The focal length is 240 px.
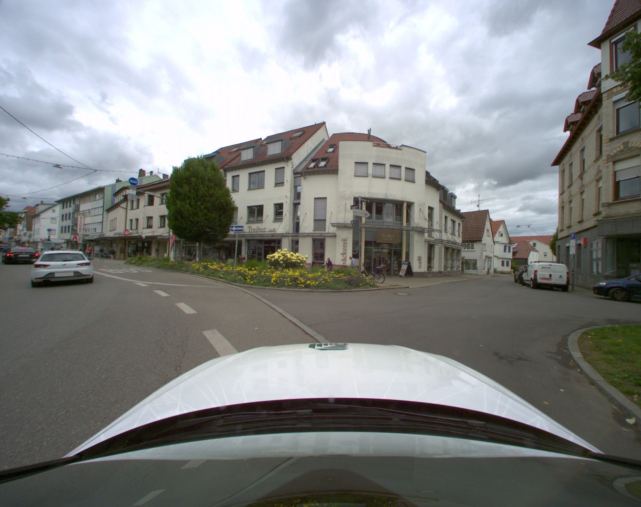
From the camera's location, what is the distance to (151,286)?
32.0 feet

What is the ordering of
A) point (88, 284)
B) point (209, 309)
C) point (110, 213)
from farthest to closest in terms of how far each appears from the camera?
1. point (110, 213)
2. point (88, 284)
3. point (209, 309)

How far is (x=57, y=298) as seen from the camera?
7.27m

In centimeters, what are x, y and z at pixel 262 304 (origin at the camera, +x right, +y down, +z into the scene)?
(-177, 147, 680)

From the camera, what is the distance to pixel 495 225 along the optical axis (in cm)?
4562

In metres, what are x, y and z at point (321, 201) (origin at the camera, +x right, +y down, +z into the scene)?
(-0.27, -4.12, 19.94)

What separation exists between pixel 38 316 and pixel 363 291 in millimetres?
9075

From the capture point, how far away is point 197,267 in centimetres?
1553

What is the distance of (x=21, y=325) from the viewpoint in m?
4.69

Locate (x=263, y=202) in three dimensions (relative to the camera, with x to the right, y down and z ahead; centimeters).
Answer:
(-568, -451, 2230)

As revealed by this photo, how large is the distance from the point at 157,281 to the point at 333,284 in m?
8.18

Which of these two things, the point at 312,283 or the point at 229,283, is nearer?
the point at 312,283

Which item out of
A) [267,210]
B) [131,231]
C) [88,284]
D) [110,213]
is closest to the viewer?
[88,284]

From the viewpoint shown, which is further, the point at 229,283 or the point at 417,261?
the point at 417,261

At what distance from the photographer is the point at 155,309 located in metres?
6.07

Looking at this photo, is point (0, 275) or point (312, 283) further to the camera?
point (0, 275)

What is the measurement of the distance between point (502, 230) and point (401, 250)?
1441 inches

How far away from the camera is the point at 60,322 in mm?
4808

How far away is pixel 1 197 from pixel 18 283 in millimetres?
46702

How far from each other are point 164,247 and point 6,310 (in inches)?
1136

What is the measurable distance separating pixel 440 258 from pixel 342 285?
17621 millimetres

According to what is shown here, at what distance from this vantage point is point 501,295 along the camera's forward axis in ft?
34.1

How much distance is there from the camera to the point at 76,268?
385 inches
